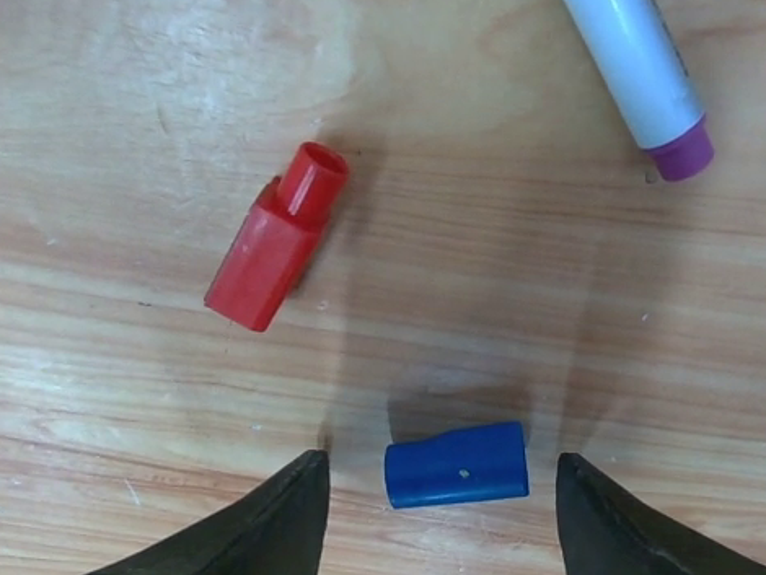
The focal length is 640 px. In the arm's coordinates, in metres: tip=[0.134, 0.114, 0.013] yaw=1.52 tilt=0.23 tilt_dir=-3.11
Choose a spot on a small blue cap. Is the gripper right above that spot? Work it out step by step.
Small blue cap: pixel (478, 463)
Where the gripper would land: (419, 465)
Offset right in the picture ≈ 0.014 m
Offset up in the picture ≈ 0.010 m
Picture right, in the arm's axes = (cos(yaw), sin(yaw)) = (cos(1.52), sin(1.52)) = (0.051, 0.999)
Picture up, in the arm's axes = (-sin(yaw), cos(yaw)) = (-0.999, 0.051)
Move = offset right · picture right + offset up · picture up = 0.014 · (0.051, 0.999) + 0.010 · (-0.999, 0.051) = (-0.009, 0.014) m
Target = tip + move = (0.134, 0.114) + (-0.009, 0.014) = (0.125, 0.128) m
Length of the move = √((-0.009)² + 0.014²) = 0.017 m
Lined up (within 0.02 m)? 0.017 < 0.02, so yes
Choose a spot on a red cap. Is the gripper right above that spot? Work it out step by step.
Red cap: pixel (268, 256)
Where the gripper would land: (419, 465)
Offset right in the picture ≈ -0.024 m
Offset up in the picture ≈ 0.058 m
Picture right, in the arm's axes = (cos(yaw), sin(yaw)) = (cos(1.52), sin(1.52)) = (0.051, 0.999)
Picture up, in the arm's axes = (-sin(yaw), cos(yaw)) = (-0.999, 0.051)
Move = offset right · picture right + offset up · picture up = -0.024 · (0.051, 0.999) + 0.058 · (-0.999, 0.051) = (-0.059, -0.021) m
Target = tip + move = (0.134, 0.114) + (-0.059, -0.021) = (0.075, 0.093) m
Length of the move = √((-0.059)² + (-0.021)²) = 0.063 m
Lined up (within 0.02 m)? 0.063 ≥ 0.02, so no
